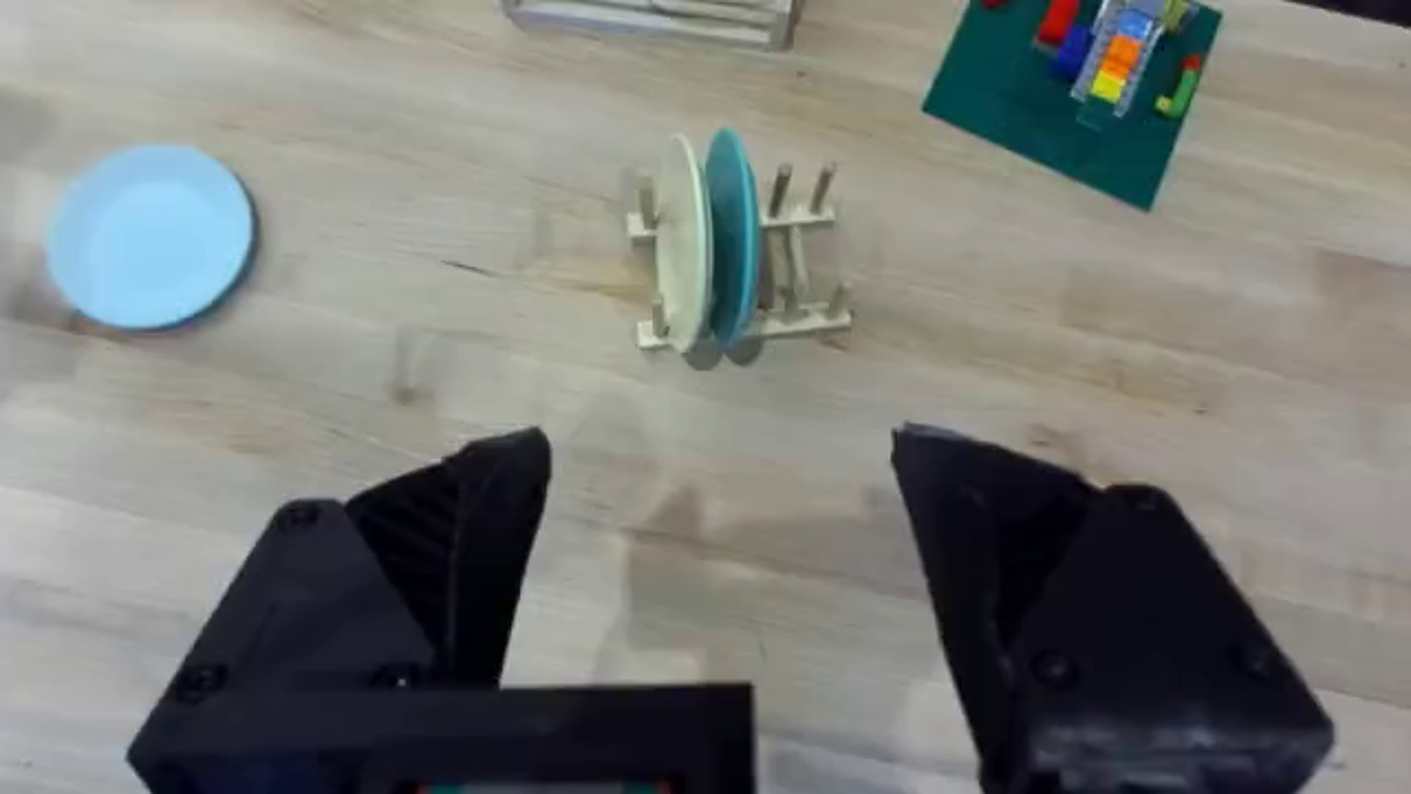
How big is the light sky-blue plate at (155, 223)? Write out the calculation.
Physical size ≈ 11.5 cm
Opposite edges: (51, 237), (252, 237)
Size in pixels = 252 - 51 = 201 px
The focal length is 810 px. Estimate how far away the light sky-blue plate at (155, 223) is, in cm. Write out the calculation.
Distance from the camera = focal length · physical size / size in pixels = 810 · 11.5 / 201 = 46.3 cm
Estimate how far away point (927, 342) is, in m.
0.493
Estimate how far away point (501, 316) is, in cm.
48.2
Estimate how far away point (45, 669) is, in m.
0.430
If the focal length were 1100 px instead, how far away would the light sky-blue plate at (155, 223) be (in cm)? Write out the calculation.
Distance from the camera = focal length · physical size / size in pixels = 1100 · 11.5 / 201 = 62.9 cm
